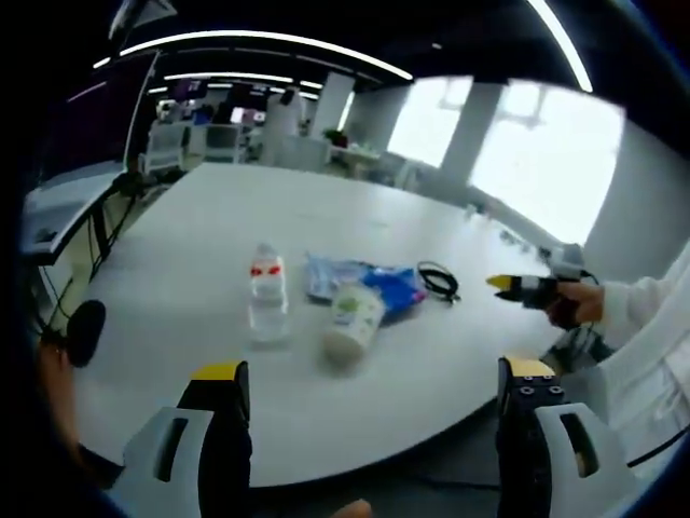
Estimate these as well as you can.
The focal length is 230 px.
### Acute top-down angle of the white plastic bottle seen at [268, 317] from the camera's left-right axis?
75°.

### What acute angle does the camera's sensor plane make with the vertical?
30°.

